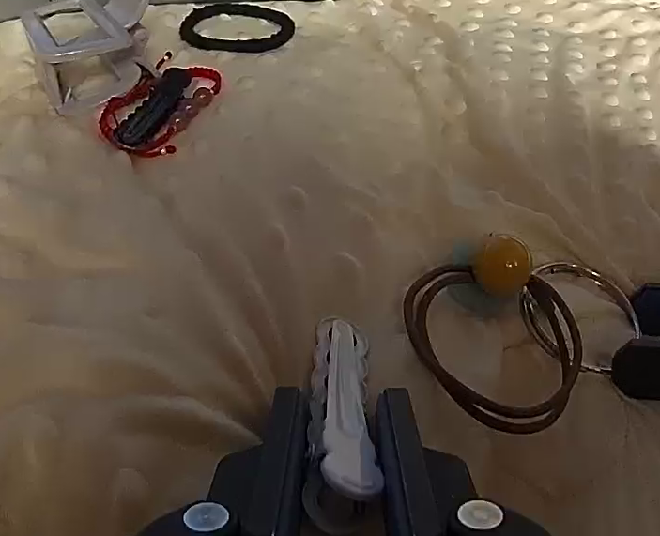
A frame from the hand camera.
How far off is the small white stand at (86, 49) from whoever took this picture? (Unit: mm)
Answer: ~187 mm
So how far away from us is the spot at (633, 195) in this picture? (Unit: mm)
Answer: ~220 mm
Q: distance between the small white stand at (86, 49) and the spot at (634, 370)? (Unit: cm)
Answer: ~21.1 cm
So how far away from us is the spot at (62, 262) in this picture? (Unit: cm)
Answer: ~13.9 cm
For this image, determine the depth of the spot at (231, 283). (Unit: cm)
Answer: ~14.1 cm
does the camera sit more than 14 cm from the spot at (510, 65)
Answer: yep
